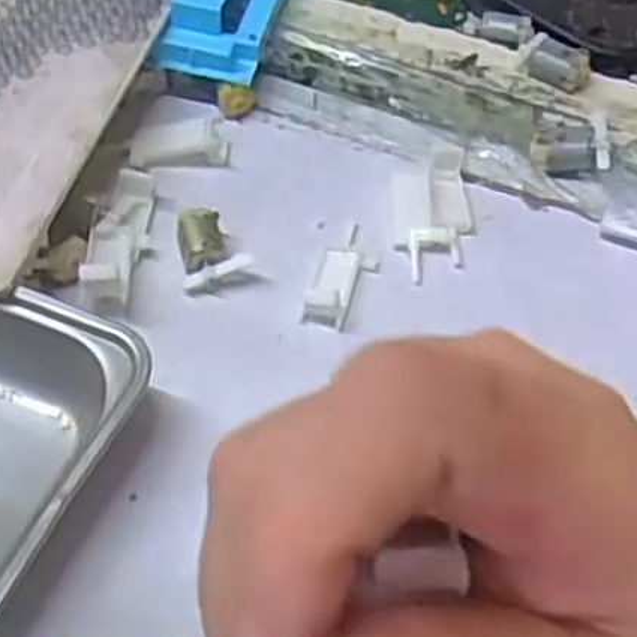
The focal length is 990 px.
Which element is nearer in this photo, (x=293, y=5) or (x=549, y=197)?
(x=549, y=197)

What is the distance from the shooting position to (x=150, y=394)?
1.236ft

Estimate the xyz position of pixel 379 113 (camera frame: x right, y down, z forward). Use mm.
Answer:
(30, -101, 483)

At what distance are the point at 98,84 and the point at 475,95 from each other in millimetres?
180

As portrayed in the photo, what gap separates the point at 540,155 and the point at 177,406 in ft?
0.678

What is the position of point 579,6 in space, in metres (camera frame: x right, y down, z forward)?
(0.138, -0.165, 0.516)

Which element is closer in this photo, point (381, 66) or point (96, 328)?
point (96, 328)

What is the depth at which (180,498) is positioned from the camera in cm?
36.0

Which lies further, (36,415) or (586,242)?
(586,242)

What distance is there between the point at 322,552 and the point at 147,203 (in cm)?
32.8

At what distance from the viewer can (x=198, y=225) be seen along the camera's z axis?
0.410 metres

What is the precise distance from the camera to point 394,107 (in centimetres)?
49.2

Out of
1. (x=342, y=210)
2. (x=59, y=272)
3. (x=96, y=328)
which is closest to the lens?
(x=96, y=328)

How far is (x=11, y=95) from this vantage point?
1.363 feet

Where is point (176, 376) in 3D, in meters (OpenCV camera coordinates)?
(-0.055, 0.022, 0.384)

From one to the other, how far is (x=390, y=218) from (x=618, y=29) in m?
0.180

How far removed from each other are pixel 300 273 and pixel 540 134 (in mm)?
131

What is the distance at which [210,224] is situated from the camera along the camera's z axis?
16.32 inches

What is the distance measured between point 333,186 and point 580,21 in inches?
6.76

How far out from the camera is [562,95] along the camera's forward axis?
472 millimetres

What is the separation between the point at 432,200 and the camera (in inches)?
17.20

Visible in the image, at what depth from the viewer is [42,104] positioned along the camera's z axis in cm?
41.2

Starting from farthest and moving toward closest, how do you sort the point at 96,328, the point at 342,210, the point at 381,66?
the point at 381,66, the point at 342,210, the point at 96,328
